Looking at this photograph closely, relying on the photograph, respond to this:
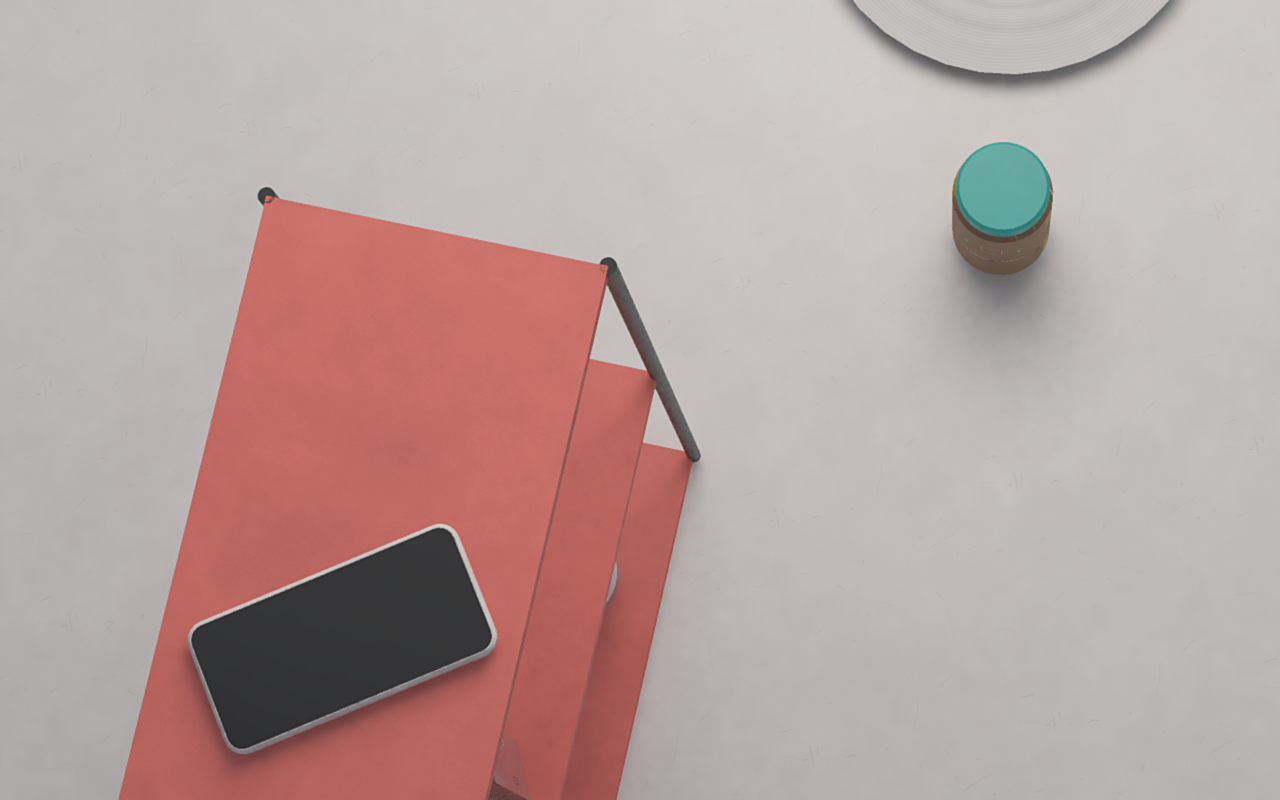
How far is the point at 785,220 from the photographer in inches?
96.71

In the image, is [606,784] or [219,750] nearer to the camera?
[219,750]

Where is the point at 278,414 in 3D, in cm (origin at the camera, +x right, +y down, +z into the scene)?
(-18.0, 0.7, 183.2)

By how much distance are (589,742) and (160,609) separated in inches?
11.88

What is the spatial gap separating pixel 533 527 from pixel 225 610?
15.8 centimetres

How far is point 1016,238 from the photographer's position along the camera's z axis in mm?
2331

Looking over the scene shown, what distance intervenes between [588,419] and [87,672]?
493 millimetres

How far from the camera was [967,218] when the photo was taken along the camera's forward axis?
2322 millimetres

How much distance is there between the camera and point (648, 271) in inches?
96.79

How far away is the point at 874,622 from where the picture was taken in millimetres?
2406

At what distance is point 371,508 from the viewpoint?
5.973 feet

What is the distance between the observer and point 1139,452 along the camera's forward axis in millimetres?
2411

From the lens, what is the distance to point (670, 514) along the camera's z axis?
95.20 inches

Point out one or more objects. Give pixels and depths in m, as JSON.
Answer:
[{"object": "phone", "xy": [342, 639], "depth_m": 1.802}]

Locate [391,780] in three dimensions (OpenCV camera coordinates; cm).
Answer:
(-12.1, 18.5, 179.7)

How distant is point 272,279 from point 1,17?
755mm

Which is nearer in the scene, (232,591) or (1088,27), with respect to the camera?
(232,591)
